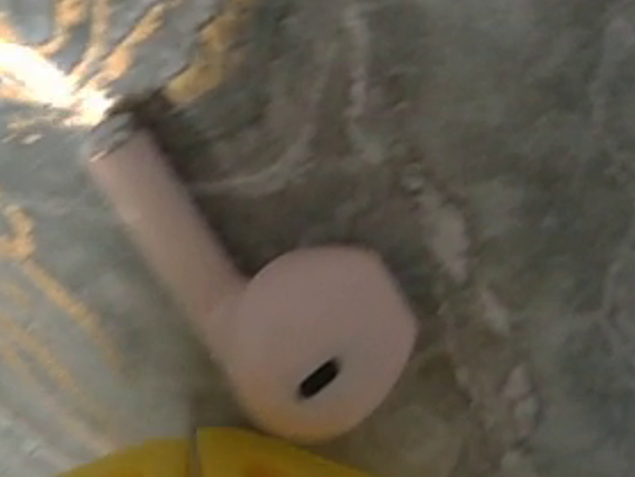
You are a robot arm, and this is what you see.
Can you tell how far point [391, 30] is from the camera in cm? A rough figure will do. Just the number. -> 7
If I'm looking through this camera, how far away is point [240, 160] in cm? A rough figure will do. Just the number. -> 8
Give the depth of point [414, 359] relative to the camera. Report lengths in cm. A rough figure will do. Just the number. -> 9
